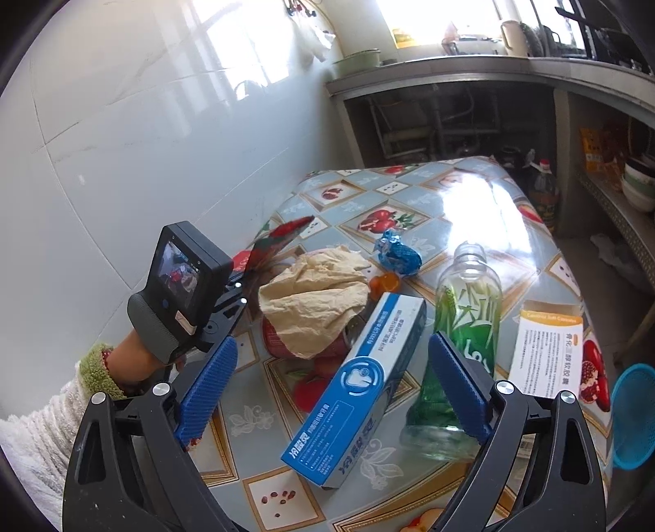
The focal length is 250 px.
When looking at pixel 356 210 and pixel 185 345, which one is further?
pixel 356 210

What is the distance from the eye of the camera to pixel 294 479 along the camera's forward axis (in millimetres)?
171

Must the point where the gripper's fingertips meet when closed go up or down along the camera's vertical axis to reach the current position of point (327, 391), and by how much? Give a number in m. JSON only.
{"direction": "down", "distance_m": 0.072}

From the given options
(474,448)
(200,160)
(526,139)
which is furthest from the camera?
(526,139)

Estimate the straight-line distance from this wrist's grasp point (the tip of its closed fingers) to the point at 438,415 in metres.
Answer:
0.086

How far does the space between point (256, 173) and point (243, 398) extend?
531 millimetres

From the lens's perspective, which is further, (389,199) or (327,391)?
(389,199)

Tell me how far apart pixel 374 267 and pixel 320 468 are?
27.1 cm

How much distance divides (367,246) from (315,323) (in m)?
0.205

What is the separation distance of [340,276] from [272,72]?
754 mm

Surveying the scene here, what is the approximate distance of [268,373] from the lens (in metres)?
0.279

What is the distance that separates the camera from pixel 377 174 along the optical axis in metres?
0.639

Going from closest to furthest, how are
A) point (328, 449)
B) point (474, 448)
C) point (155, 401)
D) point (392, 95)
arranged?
point (155, 401) → point (474, 448) → point (328, 449) → point (392, 95)

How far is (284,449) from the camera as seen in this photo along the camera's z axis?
199 mm

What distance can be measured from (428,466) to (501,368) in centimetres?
11.3

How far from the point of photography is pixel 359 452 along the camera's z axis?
174 millimetres

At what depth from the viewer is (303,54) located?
0.759 meters

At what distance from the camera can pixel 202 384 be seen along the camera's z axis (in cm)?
7.6

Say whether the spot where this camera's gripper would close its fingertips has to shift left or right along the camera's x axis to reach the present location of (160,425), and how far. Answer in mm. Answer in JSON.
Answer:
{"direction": "left", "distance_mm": 52}

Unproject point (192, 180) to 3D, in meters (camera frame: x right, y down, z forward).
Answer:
(-0.286, -0.177, 0.423)

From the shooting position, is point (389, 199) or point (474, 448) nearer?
point (474, 448)

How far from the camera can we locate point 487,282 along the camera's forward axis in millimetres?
199

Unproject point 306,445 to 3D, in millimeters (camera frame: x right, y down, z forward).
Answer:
(-24, 145, 170)

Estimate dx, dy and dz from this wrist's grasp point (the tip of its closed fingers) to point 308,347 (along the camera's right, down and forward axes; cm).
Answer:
(-2.7, 3.7, 9.9)

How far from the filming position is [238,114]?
0.515 meters

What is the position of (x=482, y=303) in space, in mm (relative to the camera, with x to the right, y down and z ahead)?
(124, 29, 185)

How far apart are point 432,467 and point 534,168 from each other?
110.3 cm
